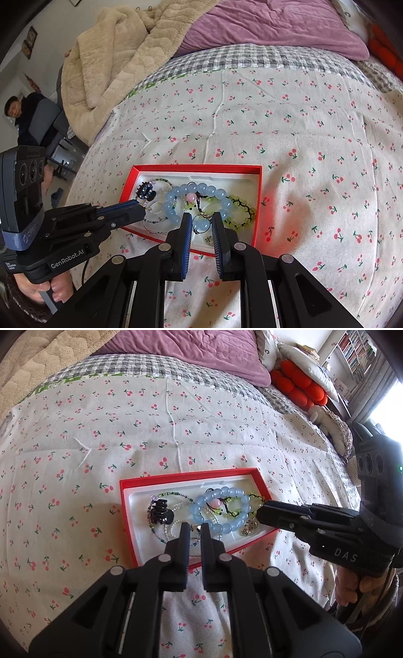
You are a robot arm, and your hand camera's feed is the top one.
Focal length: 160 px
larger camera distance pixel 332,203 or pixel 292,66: pixel 292,66
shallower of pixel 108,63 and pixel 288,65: pixel 288,65
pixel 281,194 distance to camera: 0.173 meters
